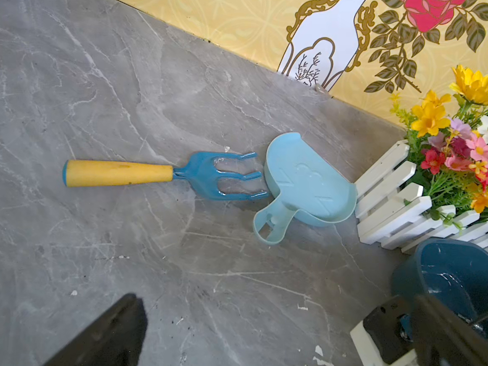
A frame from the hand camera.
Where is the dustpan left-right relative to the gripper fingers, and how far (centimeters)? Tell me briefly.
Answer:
Should be 6.0 centimeters right.
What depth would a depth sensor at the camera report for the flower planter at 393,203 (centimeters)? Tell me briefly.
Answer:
Its depth is about 35.1 centimeters.
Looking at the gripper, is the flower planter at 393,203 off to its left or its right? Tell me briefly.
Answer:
From what I can see, right.
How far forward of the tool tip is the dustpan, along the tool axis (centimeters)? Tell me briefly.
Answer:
Around 27.6 centimeters forward.
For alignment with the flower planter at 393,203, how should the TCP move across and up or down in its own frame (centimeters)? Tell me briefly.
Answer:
The gripper should go 14.9 centimeters right and 12.4 centimeters down.
